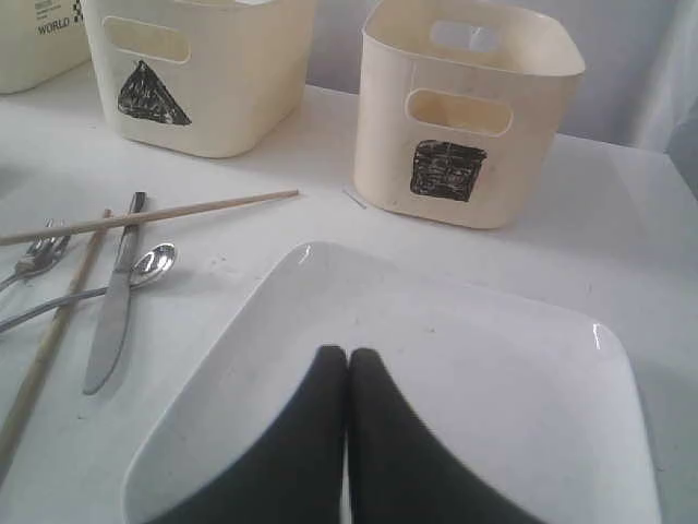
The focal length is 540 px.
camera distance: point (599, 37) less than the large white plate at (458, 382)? No
